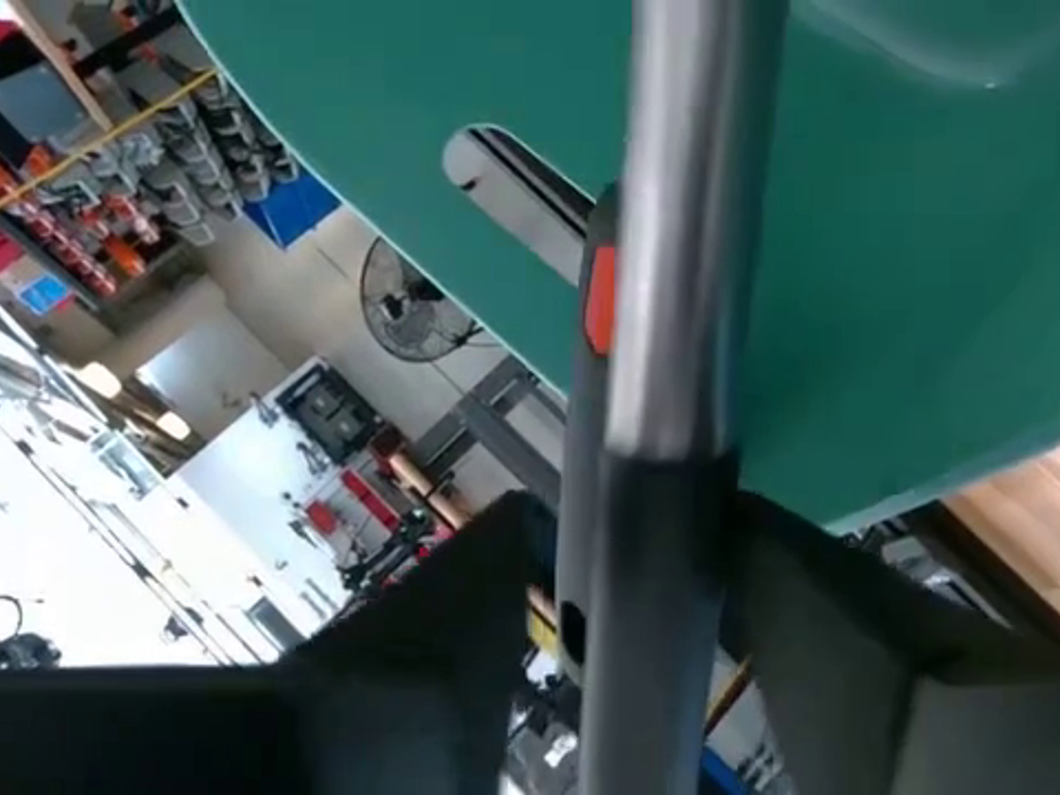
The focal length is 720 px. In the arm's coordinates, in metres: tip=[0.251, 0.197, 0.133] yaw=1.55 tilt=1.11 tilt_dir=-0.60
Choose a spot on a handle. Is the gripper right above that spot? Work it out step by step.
Handle: pixel (641, 550)
Going straight down, the gripper lands at: (633, 529)
Offset right in the image: about 0.004 m
Offset up in the image: about 0.012 m (measured parallel to the ground, though from here the point appears below the landing spot)
Image right, in the arm's axes = (cos(yaw), sin(yaw)) = (cos(1.55), sin(1.55)) = (0.021, 1.000)
Image up, in the arm's axes = (-sin(yaw), cos(yaw)) = (-1.000, 0.021)
Move = offset right * image right + offset up * image up = 0.004 * (0.021, 1.000) + 0.012 * (-1.000, 0.021) = (-0.012, 0.004) m
Goal = tip + move = (0.251, 0.197) + (-0.012, 0.004) = (0.239, 0.201) m
Distance to move = sqrt((-0.012)^2 + 0.004^2) = 0.013 m
Lined up (within 0.02 m)? 0.013 < 0.02, so yes
